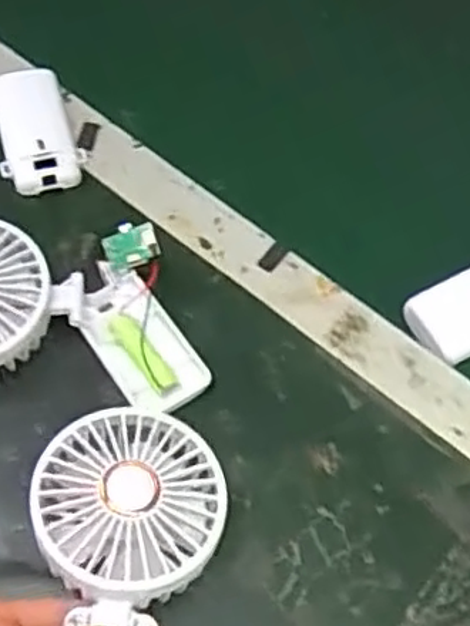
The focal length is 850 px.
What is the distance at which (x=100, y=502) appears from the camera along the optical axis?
0.38 m

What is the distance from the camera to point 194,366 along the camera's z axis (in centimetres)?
45.8

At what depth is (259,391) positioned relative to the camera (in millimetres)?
465

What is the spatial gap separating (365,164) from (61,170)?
1.727 ft

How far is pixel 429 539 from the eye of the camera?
43.7 centimetres

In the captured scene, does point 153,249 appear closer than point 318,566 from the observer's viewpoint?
No

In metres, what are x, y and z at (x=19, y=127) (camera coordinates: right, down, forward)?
(-0.139, -0.119, 0.530)

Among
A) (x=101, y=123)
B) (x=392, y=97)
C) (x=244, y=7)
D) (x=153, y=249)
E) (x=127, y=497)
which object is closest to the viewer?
(x=127, y=497)

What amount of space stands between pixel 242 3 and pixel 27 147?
2.026ft

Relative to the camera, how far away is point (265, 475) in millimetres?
442

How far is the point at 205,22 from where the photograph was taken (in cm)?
108.0

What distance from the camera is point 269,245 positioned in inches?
20.04

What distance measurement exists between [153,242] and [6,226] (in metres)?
0.08

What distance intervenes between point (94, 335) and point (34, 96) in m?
0.18

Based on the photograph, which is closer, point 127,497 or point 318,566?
point 127,497

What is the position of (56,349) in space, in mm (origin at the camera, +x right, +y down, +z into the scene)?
(-98, 20, 460)

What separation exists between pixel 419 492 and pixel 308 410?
0.07 meters

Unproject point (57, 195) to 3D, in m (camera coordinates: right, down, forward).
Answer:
(-0.109, -0.073, 0.513)

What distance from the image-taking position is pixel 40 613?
36.3 centimetres

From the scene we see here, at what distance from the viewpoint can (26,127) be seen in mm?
530

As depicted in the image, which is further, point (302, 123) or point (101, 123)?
point (302, 123)

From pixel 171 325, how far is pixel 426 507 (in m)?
0.16

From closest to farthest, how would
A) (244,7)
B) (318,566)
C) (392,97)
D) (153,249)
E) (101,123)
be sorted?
1. (318,566)
2. (153,249)
3. (101,123)
4. (392,97)
5. (244,7)
